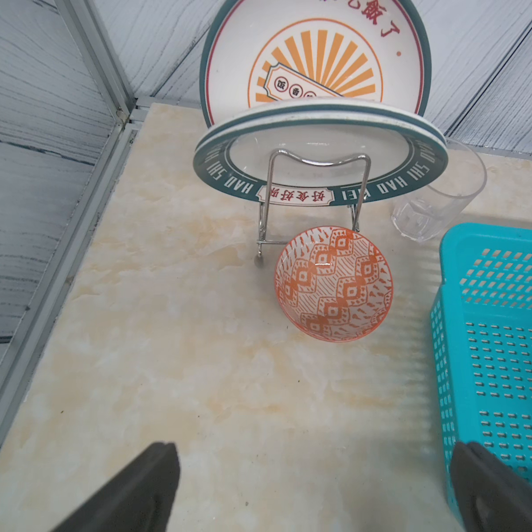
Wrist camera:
**Question:** How far must the jaws travel forward to reach the level of the patterned orange bowl at 332,283?
**Answer:** about 0.234 metres

**Question:** how far sideways is the patterned orange bowl at 332,283 from the tool tip
**Answer:** 0.030 metres right

